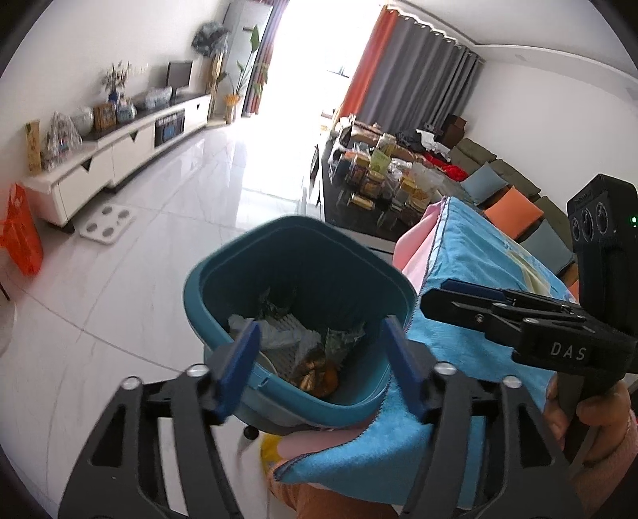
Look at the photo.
The distance from the camera to the bright blue towel at pixel column 471, row 256 comes out to 0.247 m.
The bright blue towel at pixel column 471, row 256 and the spot at column 182, row 147 are 2.330 m apart.
The spot at column 436, row 155 is at a depth of 2.489 m.
Between the spot at column 182, row 147 and the spot at column 169, row 390, the greater distance from the camera belongs to the spot at column 182, row 147.
The depth of the spot at column 153, row 210 is 1.138 m.
The camera is separated from the spot at column 255, row 241 by 0.269 m.
Out of the spot at column 234, row 79 and the spot at column 436, row 389, the one further from the camera is the spot at column 234, row 79.
